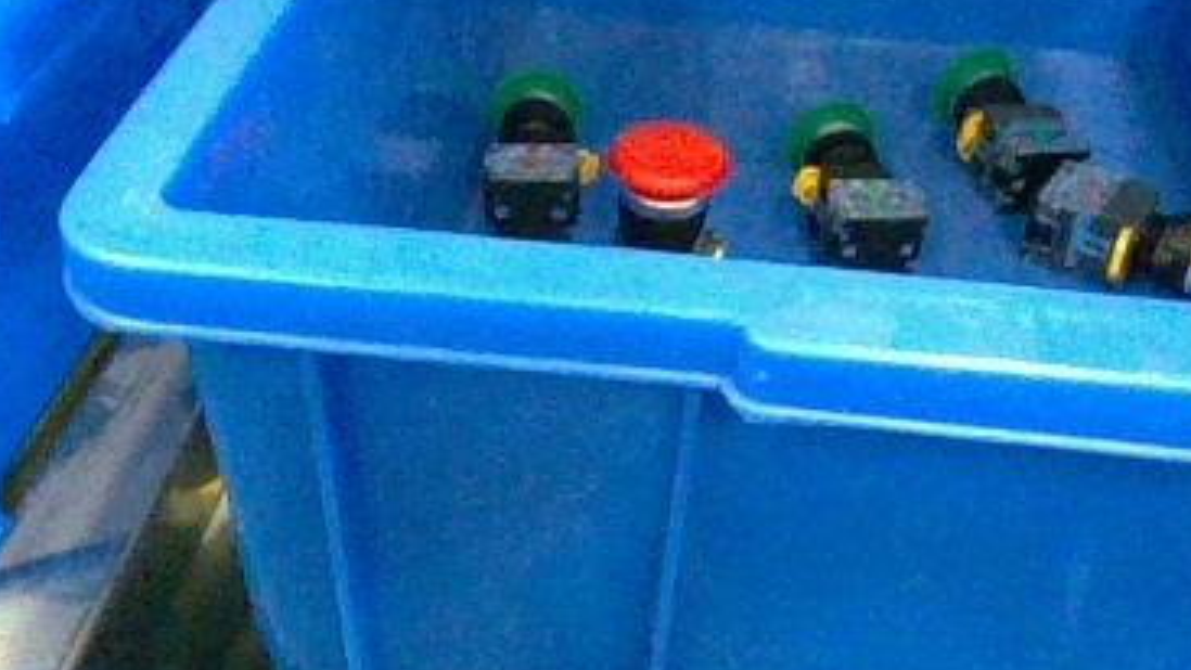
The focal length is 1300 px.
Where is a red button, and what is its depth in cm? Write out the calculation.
Position in the image: (668, 160)
Endpoints: (610, 162), (730, 162)
Apparent span = 730 - 610 = 120 px
Actual span ~ 4.4 cm
Distance = focal length * actual span / apparent span = 1300 * 4.4 / 120 = 47.7 cm
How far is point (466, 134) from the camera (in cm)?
52.0
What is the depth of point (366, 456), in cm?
25.0
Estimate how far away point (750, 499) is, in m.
0.24
